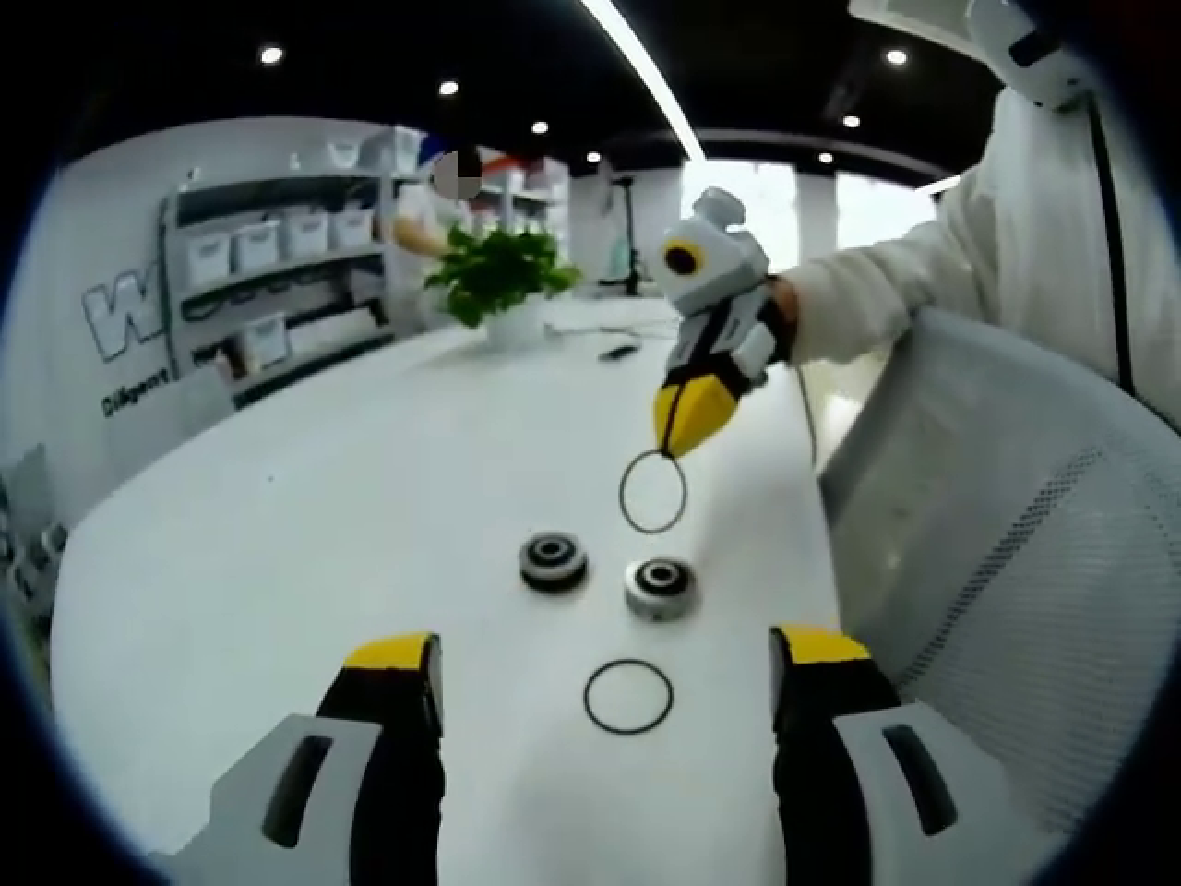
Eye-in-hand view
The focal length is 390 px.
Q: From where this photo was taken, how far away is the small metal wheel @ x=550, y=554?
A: I'd say 23.3 centimetres.
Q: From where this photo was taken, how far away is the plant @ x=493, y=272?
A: I'd say 75.2 centimetres.
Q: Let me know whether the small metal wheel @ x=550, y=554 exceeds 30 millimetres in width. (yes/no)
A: Yes
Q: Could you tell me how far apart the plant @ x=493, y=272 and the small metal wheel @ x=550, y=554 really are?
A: Approximately 71.0 centimetres.
